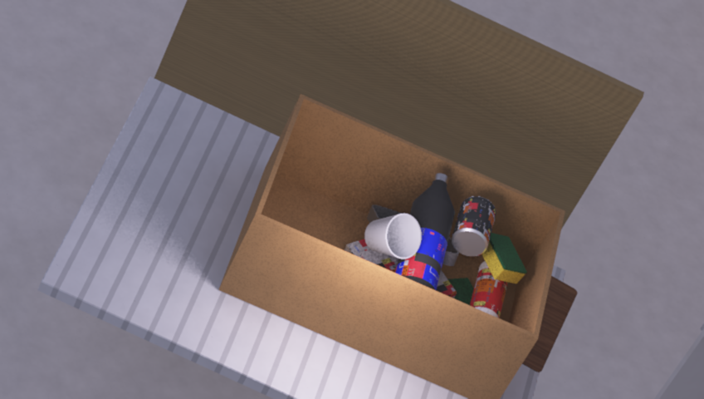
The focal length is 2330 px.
Given the spot at [391, 124] and the cup at [394, 236], return the one farther from the camera.
Answer:
the spot at [391, 124]
Given the spot at [295, 238] and the spot at [510, 150], return the one farther from the camera.
Answer:
the spot at [510, 150]
Let me know the depth of the can at [473, 226].
Answer:
15.4ft
The can at [473, 226] and the sponge at [503, 259]: distance?
Answer:
0.4ft
